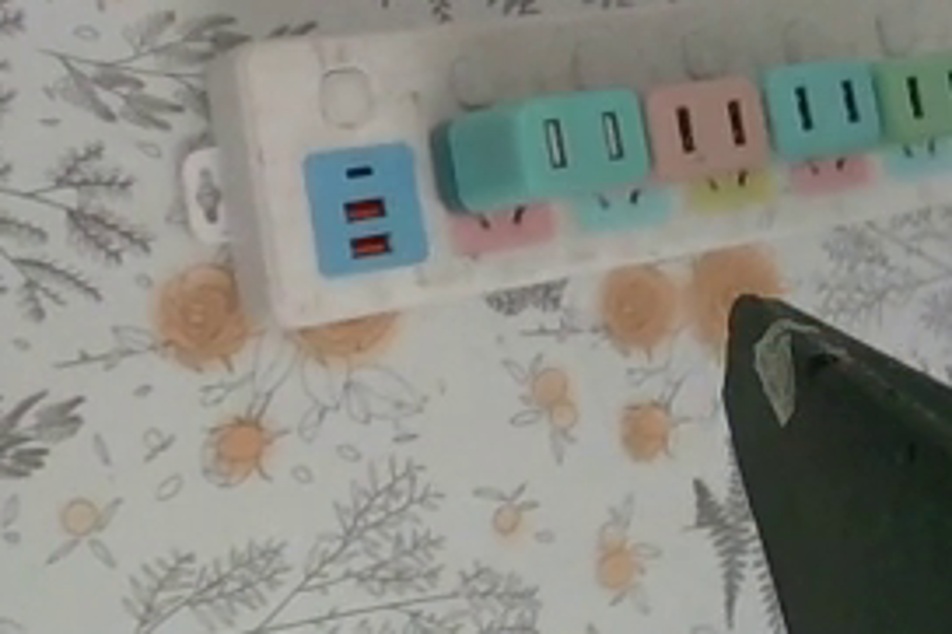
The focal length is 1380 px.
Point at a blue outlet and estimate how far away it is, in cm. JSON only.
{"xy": [365, 218], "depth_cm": 37.7}
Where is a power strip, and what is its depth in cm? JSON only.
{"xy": [327, 120], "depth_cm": 37.6}
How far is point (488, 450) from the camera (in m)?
0.418
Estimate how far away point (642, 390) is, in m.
0.442
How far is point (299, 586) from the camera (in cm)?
38.9
